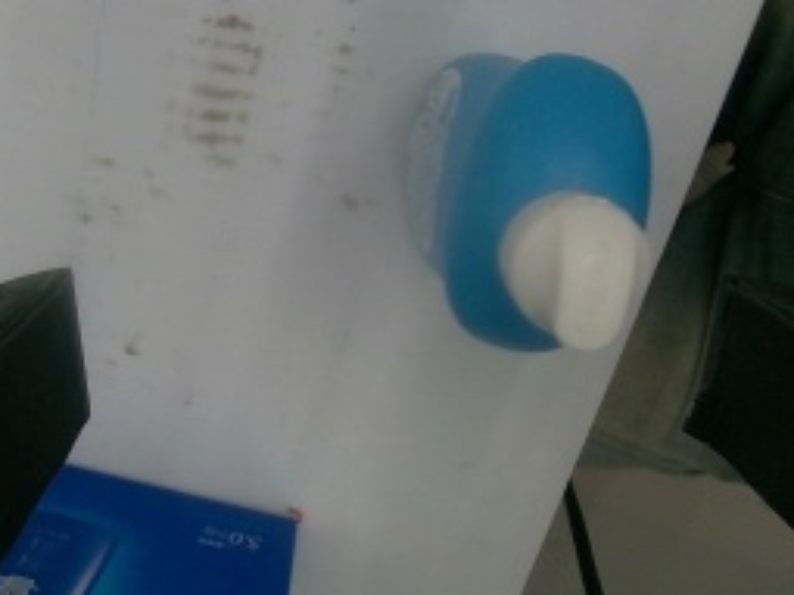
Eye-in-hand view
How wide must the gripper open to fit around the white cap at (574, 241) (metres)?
0.031 m
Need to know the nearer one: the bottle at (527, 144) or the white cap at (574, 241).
the white cap
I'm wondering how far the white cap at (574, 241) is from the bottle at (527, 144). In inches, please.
1.4 in
